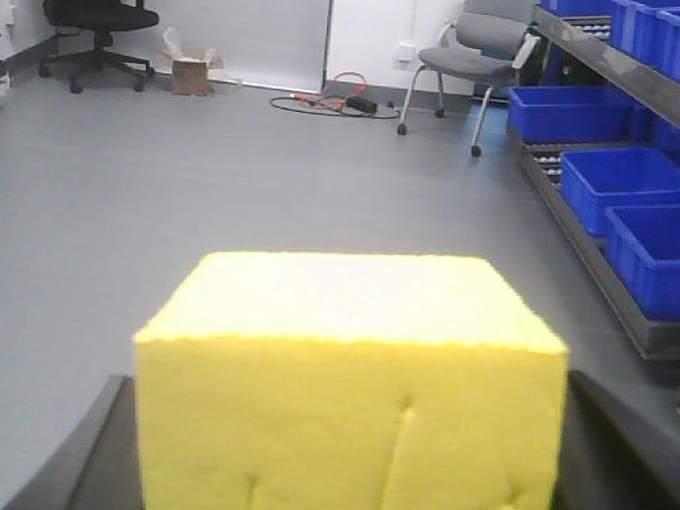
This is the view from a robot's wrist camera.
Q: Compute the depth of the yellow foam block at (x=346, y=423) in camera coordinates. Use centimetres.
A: about 7.9 cm
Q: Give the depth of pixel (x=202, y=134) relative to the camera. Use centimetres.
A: about 308.1 cm
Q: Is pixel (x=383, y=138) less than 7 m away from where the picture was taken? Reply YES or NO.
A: YES
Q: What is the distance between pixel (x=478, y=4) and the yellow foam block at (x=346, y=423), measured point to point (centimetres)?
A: about 356.7 cm
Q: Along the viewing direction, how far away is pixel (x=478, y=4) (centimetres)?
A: about 334.1 cm
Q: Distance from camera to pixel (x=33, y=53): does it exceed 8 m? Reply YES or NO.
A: NO
